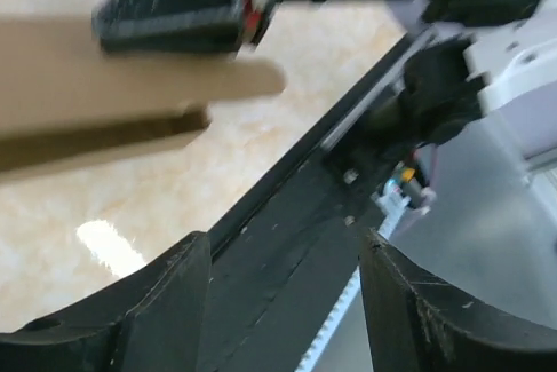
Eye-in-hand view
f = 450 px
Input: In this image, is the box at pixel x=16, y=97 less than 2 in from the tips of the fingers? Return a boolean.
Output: False
